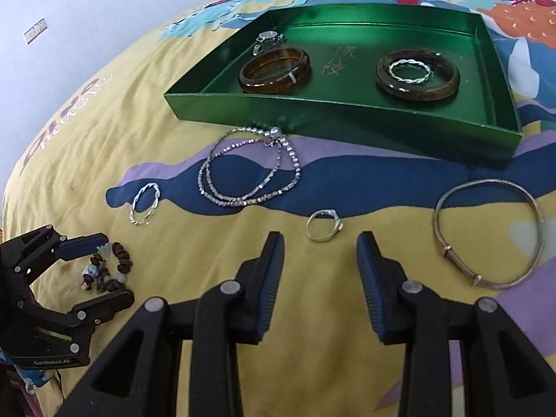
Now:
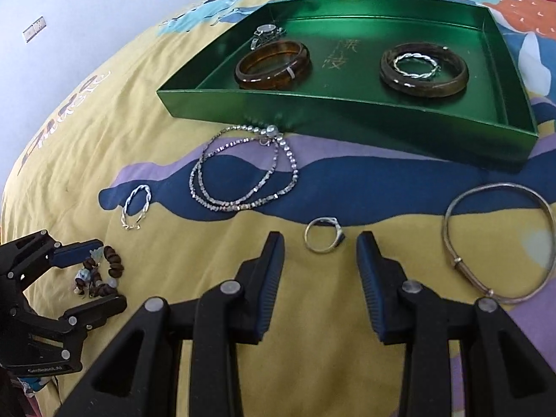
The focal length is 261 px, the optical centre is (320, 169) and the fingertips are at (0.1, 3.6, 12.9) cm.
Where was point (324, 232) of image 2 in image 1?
[323, 224]
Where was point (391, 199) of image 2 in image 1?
[387, 194]
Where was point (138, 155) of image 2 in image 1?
[145, 156]
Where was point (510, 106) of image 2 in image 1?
[498, 109]
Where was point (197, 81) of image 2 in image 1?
[202, 85]
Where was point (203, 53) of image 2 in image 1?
[208, 58]
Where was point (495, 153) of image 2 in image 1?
[483, 151]
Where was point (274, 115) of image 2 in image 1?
[277, 118]
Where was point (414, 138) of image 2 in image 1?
[408, 139]
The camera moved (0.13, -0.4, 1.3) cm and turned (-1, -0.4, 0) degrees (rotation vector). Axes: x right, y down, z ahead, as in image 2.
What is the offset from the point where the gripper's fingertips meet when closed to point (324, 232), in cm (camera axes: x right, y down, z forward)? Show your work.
Same point in image 1: (323, 224)
Lens distortion: small
Corrected for the turn = (323, 224) rotated by (1, 0.4, 0) degrees = (325, 219)
Shift in y = 219 - 232 = -13 px
Pixels from centre = 219 - 169 = 50 px
Depth = (focal length · move down - pixels from centre · move ahead) / shift = (261 · (-0.4) - 50 · 1.3) / (-13) = (-104.4 - 65) / (-13) = -169.4 / (-13) = 13.0 cm
Right of the camera ≈ 0.2 cm
Down from the camera ≈ 3.3 cm
From the fingertips = (right, down, depth) - fingertips = (0.2, 3.3, 13.0) - (0.1, 3.6, 12.9) = (0.1, -0.3, 0.1) cm
If I closed now, would that point be between the fingertips? yes
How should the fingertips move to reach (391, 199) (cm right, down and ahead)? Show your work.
Same point in image 1: (387, 194)
Lens distortion: small
Corrected for the turn = (387, 194) rotated by (1, 0.4, 0) degrees = (389, 189)
Shift in y = 189 - 199 = -10 px
Pixels from centre = 189 - 169 = 20 px
Depth = (focal length · move down - pixels from centre · move ahead) / shift = (261 · (-0.4) - 20 · 1.3) / (-10) = (-104.4 - 26) / (-10) = -130.4 / (-10) = 13.0 cm
Right of the camera ≈ 3.7 cm
Down from the camera ≈ 1.6 cm
From the fingertips = (right, down, depth) - fingertips = (3.7, 1.6, 13.0) - (0.1, 3.6, 12.9) = (3.6, -2.0, 0.1) cm
If I closed now, would that point be between the fingertips? no
